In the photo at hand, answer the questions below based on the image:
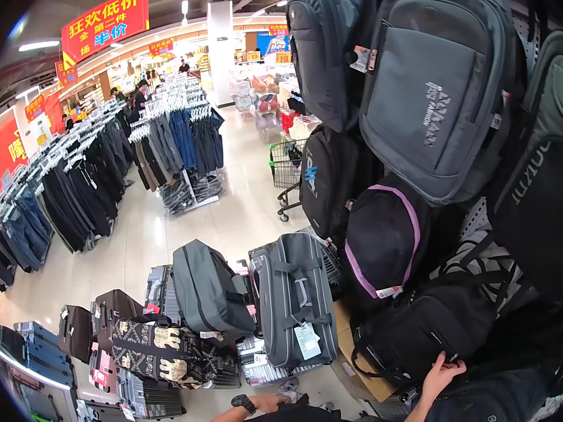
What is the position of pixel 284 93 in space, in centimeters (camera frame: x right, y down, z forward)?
(1.8, -134.8, 222.6)

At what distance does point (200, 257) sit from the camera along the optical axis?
0.910 m

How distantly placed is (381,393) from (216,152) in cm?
232.0

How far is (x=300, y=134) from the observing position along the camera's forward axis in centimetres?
220.1

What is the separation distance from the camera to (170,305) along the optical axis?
977mm

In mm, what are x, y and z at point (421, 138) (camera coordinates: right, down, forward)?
(253, -135, 318)

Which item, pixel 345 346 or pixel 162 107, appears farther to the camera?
pixel 162 107

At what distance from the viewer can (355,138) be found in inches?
26.12

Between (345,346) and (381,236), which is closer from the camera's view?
(381,236)

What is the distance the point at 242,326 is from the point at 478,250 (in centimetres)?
86.5

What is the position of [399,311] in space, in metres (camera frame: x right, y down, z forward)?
(0.355, 0.306, 0.533)

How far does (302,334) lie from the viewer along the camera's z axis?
2.065ft

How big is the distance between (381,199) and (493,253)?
1.287 ft

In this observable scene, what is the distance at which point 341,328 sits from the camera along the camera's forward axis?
0.985m

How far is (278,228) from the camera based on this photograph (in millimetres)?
2303

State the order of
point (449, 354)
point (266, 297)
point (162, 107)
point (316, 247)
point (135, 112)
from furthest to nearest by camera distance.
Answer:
1. point (135, 112)
2. point (162, 107)
3. point (316, 247)
4. point (266, 297)
5. point (449, 354)

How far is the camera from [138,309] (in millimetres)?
1089

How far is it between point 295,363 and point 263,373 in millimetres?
280

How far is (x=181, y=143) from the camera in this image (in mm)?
1765

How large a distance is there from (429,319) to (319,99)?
67.2 centimetres

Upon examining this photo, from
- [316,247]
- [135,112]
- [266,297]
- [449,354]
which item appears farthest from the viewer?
[135,112]

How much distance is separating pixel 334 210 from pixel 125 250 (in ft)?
7.820
